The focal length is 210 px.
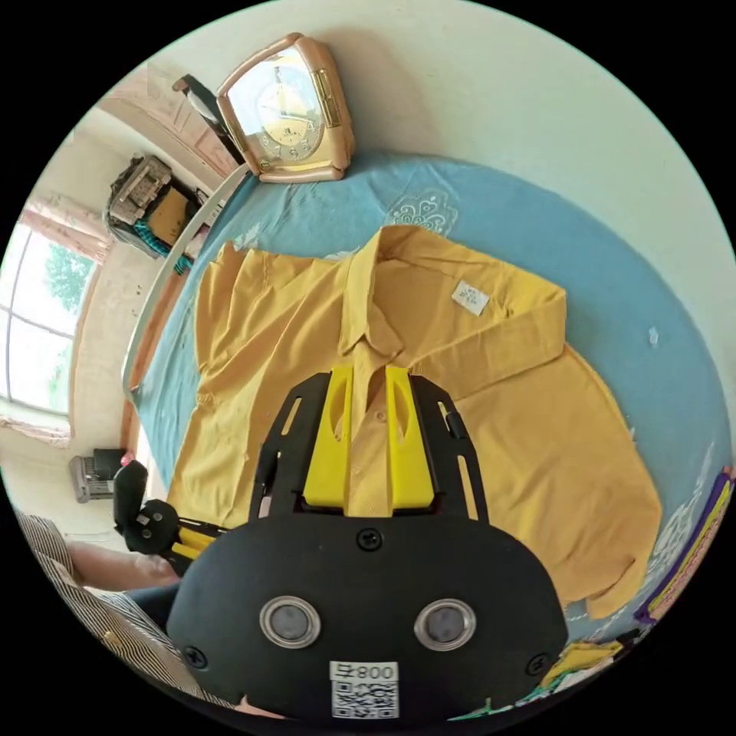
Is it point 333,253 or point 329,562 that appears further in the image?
point 333,253

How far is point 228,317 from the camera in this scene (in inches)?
12.31

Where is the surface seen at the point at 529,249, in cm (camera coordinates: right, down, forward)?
(19.5, -15.4, 19.1)

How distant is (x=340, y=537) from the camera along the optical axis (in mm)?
45

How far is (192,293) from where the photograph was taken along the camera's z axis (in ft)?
1.36

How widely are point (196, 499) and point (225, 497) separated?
106 mm

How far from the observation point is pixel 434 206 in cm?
24.1

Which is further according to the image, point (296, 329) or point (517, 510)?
point (296, 329)

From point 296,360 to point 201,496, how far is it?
323 millimetres

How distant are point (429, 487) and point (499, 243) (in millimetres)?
282

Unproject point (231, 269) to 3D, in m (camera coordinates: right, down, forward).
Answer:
(-0.259, -0.199, 0.323)

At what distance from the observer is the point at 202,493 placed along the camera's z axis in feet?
0.92

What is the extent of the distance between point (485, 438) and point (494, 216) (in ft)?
0.91

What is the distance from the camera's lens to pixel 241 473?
26.0cm

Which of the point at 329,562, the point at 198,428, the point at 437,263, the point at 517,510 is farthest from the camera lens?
the point at 198,428

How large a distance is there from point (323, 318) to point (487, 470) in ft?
0.79

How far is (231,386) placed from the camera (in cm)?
29.1

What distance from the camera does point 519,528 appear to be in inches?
5.86

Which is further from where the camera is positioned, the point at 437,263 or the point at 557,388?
the point at 437,263

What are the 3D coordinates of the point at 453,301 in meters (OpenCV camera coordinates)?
(0.090, -0.079, 0.210)

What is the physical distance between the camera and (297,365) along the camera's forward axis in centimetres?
25.8

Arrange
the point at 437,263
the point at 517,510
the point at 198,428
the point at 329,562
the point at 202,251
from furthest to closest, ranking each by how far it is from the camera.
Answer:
the point at 202,251 → the point at 198,428 → the point at 437,263 → the point at 517,510 → the point at 329,562

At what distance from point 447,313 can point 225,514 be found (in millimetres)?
433
